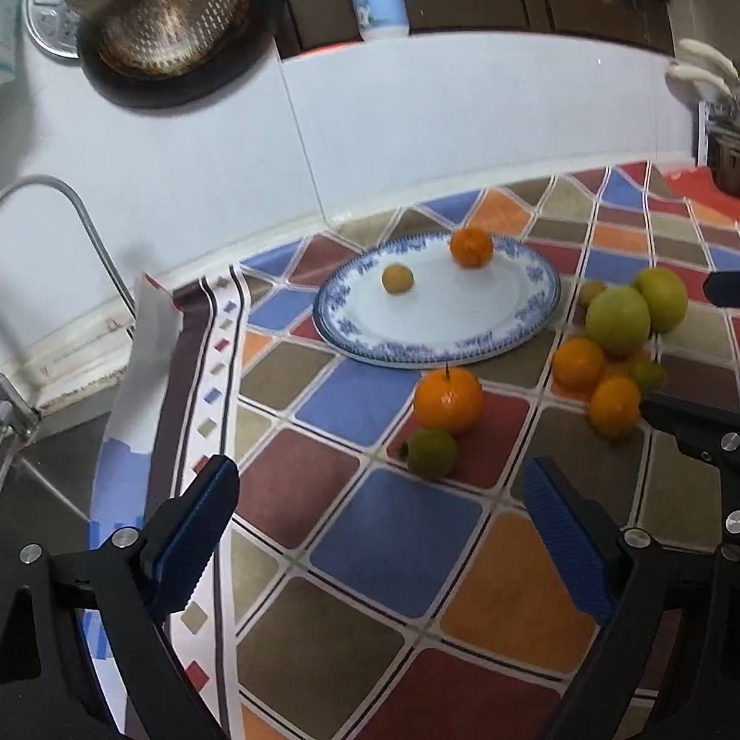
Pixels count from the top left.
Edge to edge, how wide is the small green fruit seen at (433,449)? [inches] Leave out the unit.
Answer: 1.0
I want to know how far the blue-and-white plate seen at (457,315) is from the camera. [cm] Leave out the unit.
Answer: 30.6
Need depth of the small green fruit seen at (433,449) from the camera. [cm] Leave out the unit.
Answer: 18.9
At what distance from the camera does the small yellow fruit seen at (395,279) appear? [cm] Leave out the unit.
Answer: 34.1
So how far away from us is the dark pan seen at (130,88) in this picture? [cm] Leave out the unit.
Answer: 25.1
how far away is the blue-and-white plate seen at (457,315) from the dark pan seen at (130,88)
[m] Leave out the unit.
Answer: 0.398
